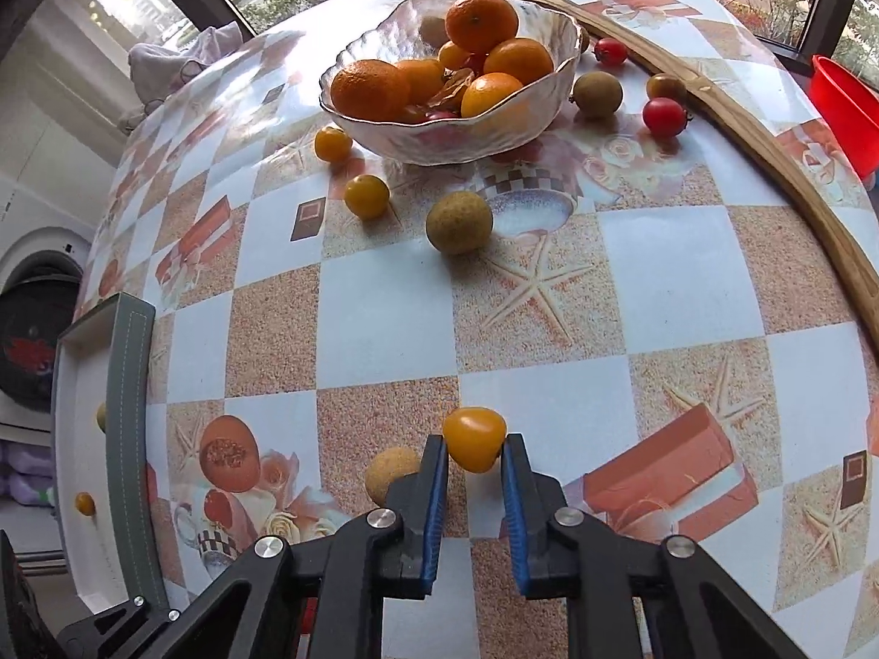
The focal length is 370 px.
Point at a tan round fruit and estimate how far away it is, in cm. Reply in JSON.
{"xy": [459, 223], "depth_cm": 13.5}
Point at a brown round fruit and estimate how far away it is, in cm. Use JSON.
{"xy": [596, 92], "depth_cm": 14.1}
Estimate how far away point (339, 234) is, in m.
0.173
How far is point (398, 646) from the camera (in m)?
0.125
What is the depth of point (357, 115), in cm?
13.2
